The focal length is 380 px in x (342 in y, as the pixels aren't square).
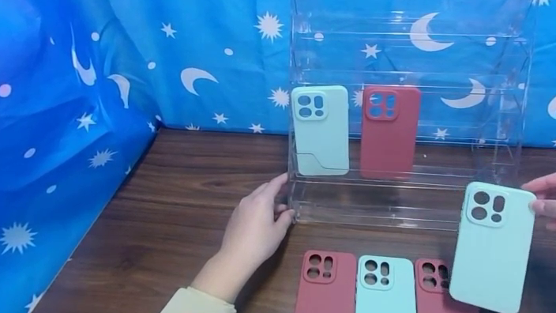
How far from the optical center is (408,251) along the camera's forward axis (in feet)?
1.791

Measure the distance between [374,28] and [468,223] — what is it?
0.329 metres

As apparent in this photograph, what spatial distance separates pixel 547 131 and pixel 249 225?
0.541 metres

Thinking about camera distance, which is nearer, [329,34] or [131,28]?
[329,34]

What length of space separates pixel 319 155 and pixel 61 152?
0.337 m

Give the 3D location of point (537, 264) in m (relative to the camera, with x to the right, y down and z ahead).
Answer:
(0.348, 0.163, 0.494)

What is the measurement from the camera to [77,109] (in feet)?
1.737

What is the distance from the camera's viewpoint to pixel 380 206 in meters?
0.617

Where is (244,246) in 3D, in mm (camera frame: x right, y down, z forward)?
(-38, 118, 482)

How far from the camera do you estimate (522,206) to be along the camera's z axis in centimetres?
40.7

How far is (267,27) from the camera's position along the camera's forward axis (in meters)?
0.573

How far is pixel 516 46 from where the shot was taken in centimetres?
49.9

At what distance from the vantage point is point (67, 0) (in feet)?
1.744

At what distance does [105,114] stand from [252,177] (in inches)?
10.18

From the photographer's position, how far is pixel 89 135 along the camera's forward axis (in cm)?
55.9

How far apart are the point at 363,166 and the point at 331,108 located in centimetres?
11.2

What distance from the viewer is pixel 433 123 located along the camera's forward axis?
0.660 metres

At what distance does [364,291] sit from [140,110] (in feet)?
1.767

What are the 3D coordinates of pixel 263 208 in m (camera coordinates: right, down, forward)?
(-0.017, 0.073, 0.508)
